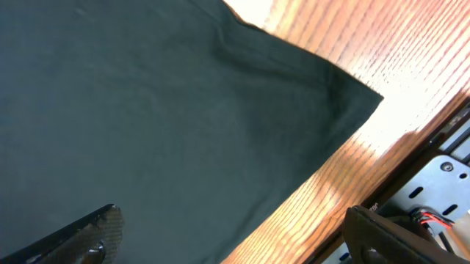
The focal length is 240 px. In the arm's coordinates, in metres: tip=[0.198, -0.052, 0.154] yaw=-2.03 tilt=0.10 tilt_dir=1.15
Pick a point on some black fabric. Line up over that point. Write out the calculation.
Black fabric: pixel (175, 117)
Going straight down, the gripper lands at: (250, 98)
Offset right in the picture ≈ -0.082 m
Offset up in the picture ≈ -0.025 m
Picture right, in the arm's axes = (cos(yaw), sin(yaw)) = (cos(-2.03), sin(-2.03)) = (-0.443, -0.896)
Picture up, in the arm's axes = (-sin(yaw), cos(yaw)) = (0.896, -0.443)
Move = offset right * picture right + offset up * picture up = -0.082 * (-0.443, -0.896) + (-0.025) * (0.896, -0.443) = (0.014, 0.085) m
Target = tip + move = (0.198, -0.052) + (0.014, 0.085) = (0.212, 0.033) m
Distance to move = sqrt(0.014^2 + 0.085^2) = 0.086 m
Lined up before the move (within 0.02 m)? 0.086 >= 0.02, so no
